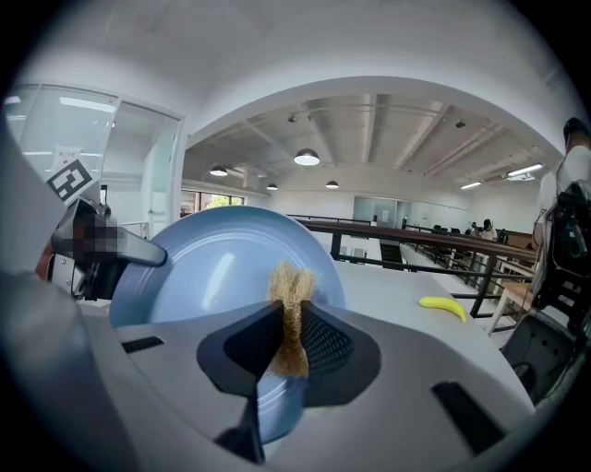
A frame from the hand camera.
[INFO] the spot at 364,211 depth from viewpoint: 581 centimeters
[INFO] depth at the spot at 282,178: 652 centimeters
[INFO] range delta the spot at 321,202 minus the spot at 364,133: 262 centimeters
[INFO] camera depth of the spot at 367,204: 572 centimeters
[INFO] the spot at 367,171 distance from viewpoint: 542 centimeters
